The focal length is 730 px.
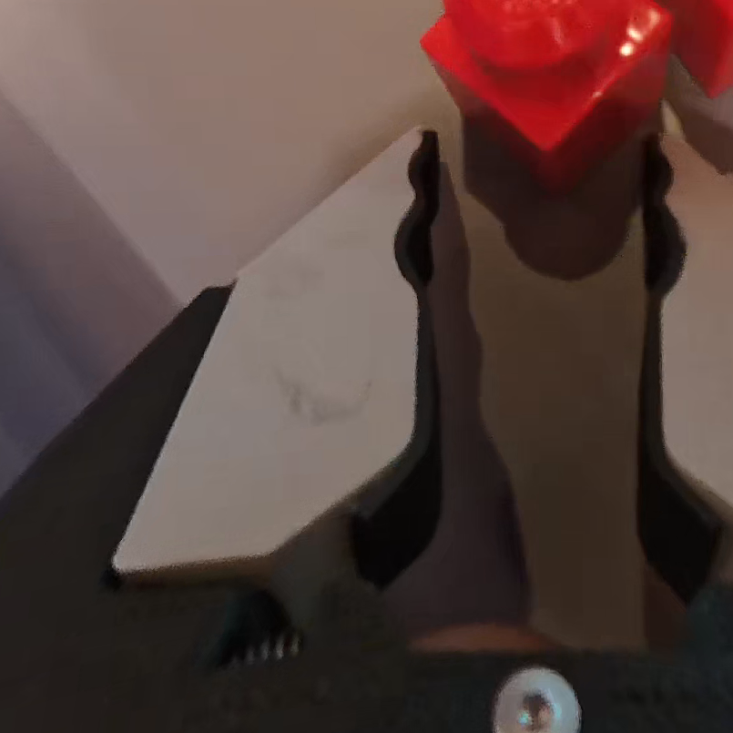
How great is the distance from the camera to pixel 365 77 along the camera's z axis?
0.529ft

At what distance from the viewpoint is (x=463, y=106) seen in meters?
0.14

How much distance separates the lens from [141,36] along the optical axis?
180 mm

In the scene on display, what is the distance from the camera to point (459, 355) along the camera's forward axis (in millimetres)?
154

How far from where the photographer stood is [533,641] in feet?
0.49

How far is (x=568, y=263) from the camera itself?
0.15m

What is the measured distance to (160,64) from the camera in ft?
0.58

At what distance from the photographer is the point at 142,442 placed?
8.4 cm

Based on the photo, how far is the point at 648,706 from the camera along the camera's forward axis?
0.175 feet
